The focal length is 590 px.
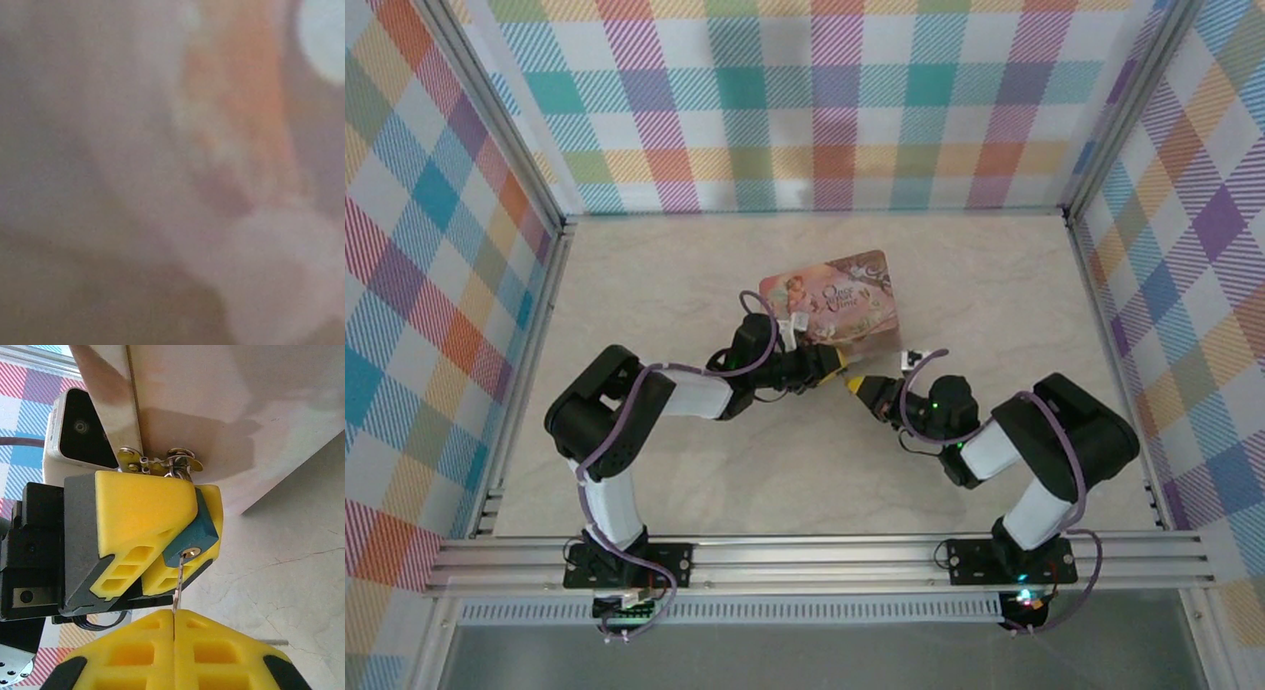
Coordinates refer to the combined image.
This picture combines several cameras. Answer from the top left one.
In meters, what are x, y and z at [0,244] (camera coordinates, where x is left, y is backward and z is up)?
(0.009, -0.034, -0.004)

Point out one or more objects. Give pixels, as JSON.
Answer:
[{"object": "tin", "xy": [265, 65]}]

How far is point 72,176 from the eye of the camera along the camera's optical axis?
0.04 meters

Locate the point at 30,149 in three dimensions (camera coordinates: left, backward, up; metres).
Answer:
(0.008, -0.034, 0.001)

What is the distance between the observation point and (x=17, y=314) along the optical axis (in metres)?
0.03

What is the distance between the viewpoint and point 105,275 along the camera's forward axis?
1.40 inches

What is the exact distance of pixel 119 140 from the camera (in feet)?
0.12

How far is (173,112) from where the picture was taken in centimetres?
3.6

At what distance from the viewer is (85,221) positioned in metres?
0.04

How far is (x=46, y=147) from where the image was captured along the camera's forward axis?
0.03m

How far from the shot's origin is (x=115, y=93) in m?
0.04
